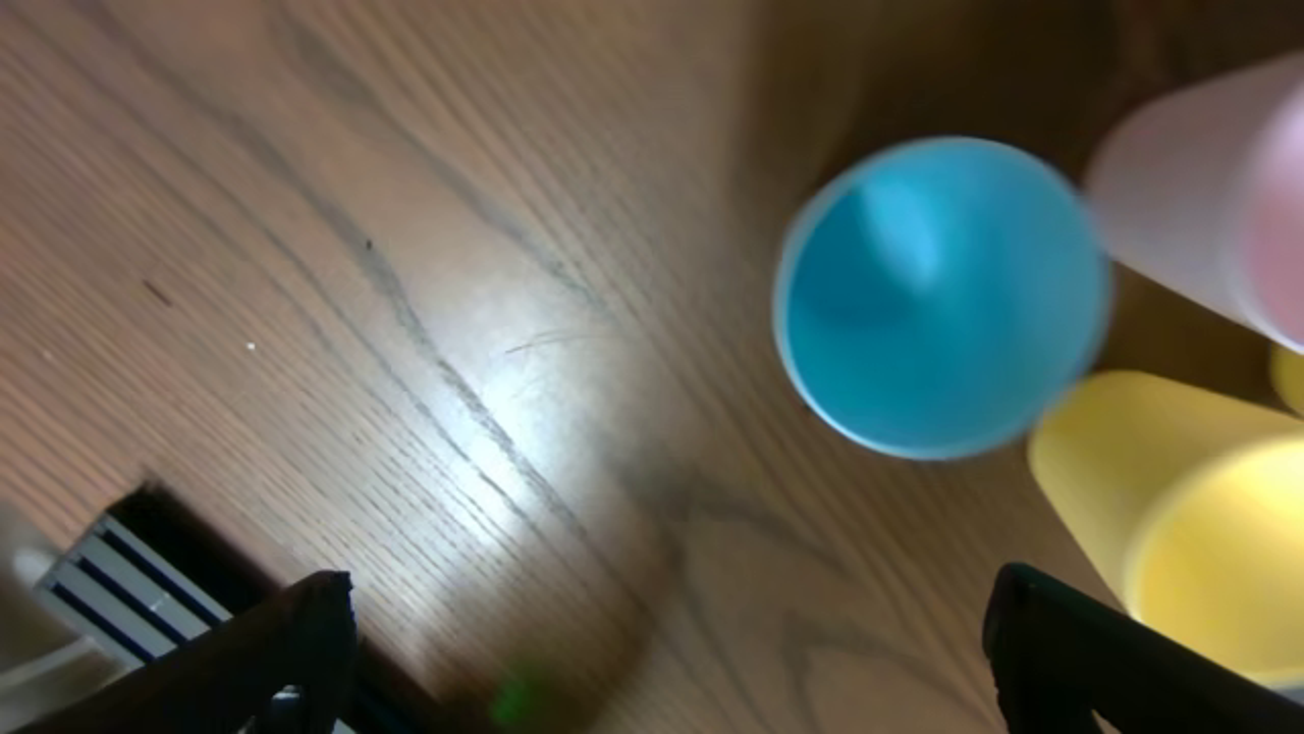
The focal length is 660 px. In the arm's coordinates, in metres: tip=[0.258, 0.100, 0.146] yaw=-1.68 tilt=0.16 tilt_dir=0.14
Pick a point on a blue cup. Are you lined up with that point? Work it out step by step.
Blue cup: at (944, 284)
Going straight down, the gripper lands at: (673, 331)
Offset right in the image ≈ 0.094 m
Offset up in the image ≈ 0.021 m
Image right, in the arm's axes = (cos(yaw), sin(yaw)) = (cos(-1.68), sin(-1.68)) = (-0.109, -0.994)
Image up, in the arm's axes = (-sin(yaw), cos(yaw)) = (0.994, -0.109)
Move = offset right × image right + offset up × image up = 0.094 × (-0.109, -0.994) + 0.021 × (0.994, -0.109) = (0.011, -0.096) m
Target = tip + move = (0.258, 0.100) + (0.011, -0.096) = (0.269, 0.004) m
Length of the move = √(0.011² + (-0.096)²) = 0.097 m
Lined up (within 0.02 m)? 0.097 ≥ 0.02, so no
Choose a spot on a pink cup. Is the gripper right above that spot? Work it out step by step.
Pink cup: at (1197, 166)
Going straight down, the gripper lands at: (673, 331)
Offset right in the image ≈ 0.129 m
Offset up in the image ≈ 0.061 m
Image right, in the arm's axes = (cos(yaw), sin(yaw)) = (cos(-1.68), sin(-1.68)) = (-0.109, -0.994)
Image up, in the arm's axes = (-sin(yaw), cos(yaw)) = (0.994, -0.109)
Move = offset right × image right + offset up × image up = 0.129 × (-0.109, -0.994) + 0.061 × (0.994, -0.109) = (0.047, -0.135) m
Target = tip + move = (0.258, 0.100) + (0.047, -0.135) = (0.305, -0.035) m
Length of the move = √(0.047² + (-0.135)²) = 0.143 m
Lined up (within 0.02 m)? 0.143 ≥ 0.02, so no
